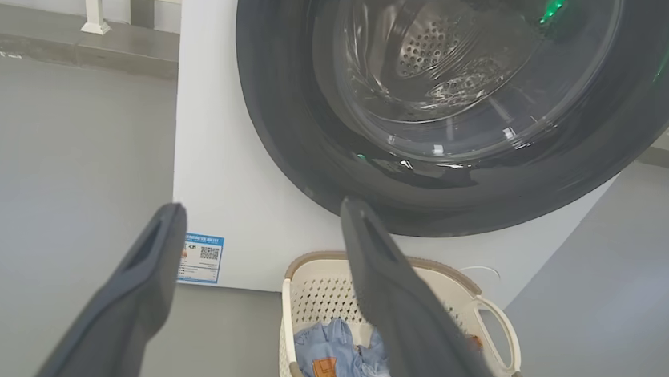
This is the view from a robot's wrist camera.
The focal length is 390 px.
Input: Find the depth of point <203, 317>. Use m.
Output: 0.564m.
Input: Tell me how far into the scene the door at <283, 47> sits, measured from the camera. Use m.
Output: Approximately 0.349m.
Input: Which sits closer to the camera, point <489, 151> or point <585, 269>, in this frame?
Output: Point <489, 151>, I think.
Input: The clothes at <335, 369> is how far from the camera in m?
Output: It's about 0.510m away.
